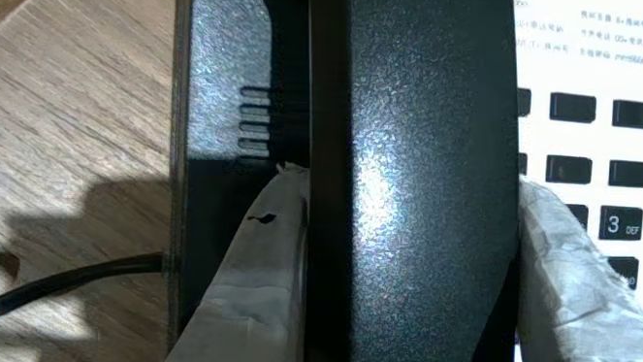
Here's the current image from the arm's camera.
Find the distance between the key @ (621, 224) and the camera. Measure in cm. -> 18.4 centimetres
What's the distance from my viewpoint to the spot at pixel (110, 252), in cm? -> 19.3 centimetres
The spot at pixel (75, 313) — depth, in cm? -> 18.8 centimetres
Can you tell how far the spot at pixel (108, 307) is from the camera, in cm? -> 19.1 centimetres
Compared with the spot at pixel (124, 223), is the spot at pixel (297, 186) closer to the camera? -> yes
